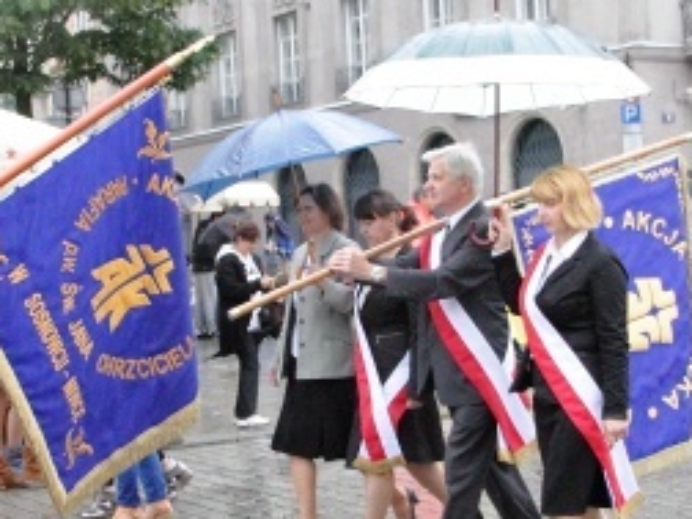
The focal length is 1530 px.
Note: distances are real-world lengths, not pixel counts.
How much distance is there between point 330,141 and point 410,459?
16.9ft

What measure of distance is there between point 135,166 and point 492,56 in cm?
252

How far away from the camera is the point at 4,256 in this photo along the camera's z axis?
16.9 feet

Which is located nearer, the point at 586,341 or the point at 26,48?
the point at 586,341

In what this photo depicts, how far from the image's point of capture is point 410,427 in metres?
7.15

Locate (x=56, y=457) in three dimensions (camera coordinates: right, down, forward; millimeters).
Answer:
(-1015, 693, 5312)

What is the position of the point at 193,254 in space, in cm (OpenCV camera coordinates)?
(-222, -8, 2226)

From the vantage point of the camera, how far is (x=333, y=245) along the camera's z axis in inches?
295

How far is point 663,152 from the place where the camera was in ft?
23.3

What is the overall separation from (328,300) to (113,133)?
2.25 meters

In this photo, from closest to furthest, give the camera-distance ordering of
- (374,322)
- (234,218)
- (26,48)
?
(374,322), (234,218), (26,48)

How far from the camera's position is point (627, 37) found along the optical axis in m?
30.5

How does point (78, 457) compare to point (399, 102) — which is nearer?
point (78, 457)

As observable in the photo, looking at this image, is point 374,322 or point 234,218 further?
point 234,218

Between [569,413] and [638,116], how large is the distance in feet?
78.2

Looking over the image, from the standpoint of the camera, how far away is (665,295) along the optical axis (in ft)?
23.4

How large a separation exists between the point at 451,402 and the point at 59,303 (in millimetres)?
1917

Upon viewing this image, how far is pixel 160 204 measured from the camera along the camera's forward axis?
19.1 ft

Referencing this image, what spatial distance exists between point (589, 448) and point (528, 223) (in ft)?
4.83

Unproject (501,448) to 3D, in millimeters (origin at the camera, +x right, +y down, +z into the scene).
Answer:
(713, 873, 7010)

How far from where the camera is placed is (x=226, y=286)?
1357 centimetres

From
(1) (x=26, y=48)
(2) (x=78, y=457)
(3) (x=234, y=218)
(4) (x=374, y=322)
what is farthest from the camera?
(1) (x=26, y=48)

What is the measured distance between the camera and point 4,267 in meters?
5.15
